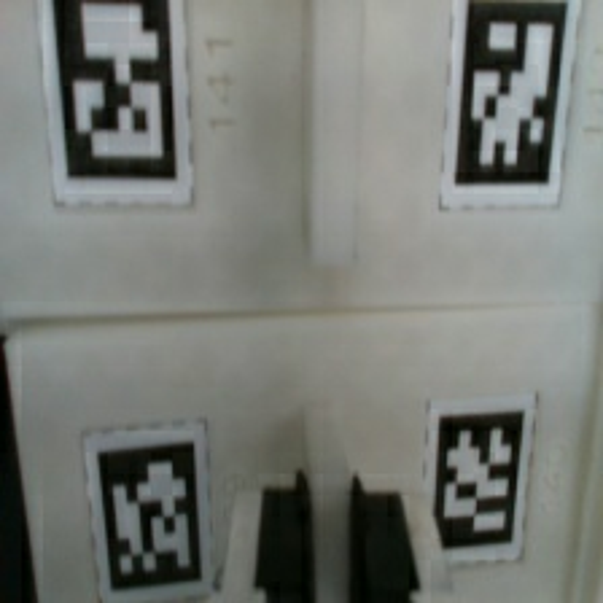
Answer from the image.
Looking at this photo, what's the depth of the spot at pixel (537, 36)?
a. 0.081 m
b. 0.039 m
a
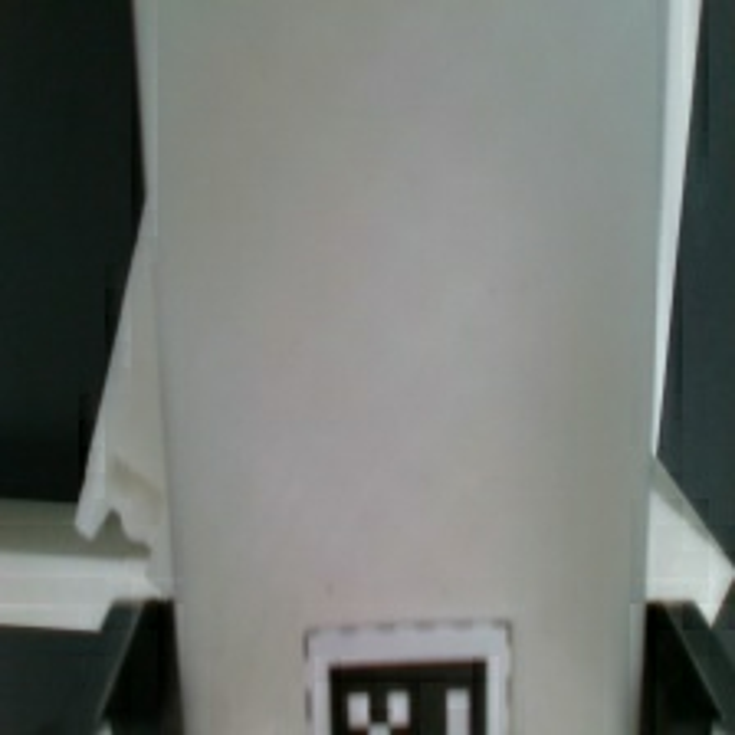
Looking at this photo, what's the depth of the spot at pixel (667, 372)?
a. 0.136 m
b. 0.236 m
b
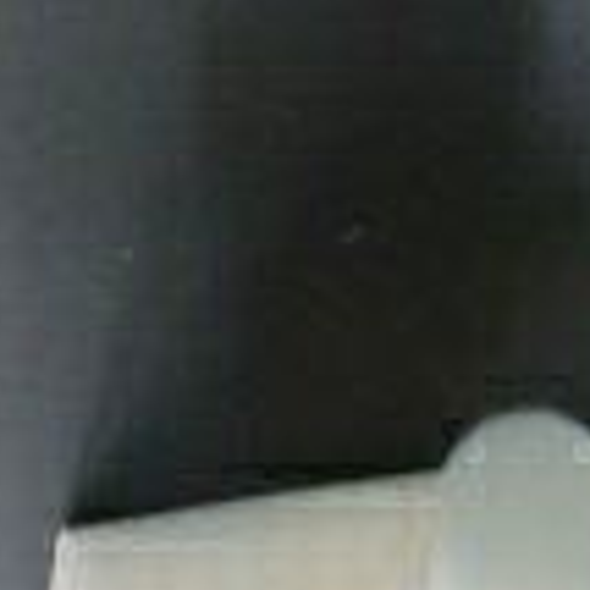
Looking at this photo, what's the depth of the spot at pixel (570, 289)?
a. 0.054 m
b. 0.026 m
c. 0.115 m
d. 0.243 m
c
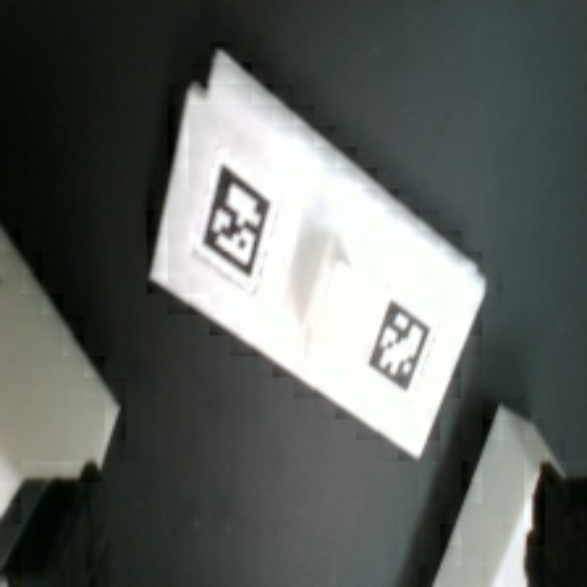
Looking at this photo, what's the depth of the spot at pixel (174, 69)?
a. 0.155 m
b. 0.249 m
a
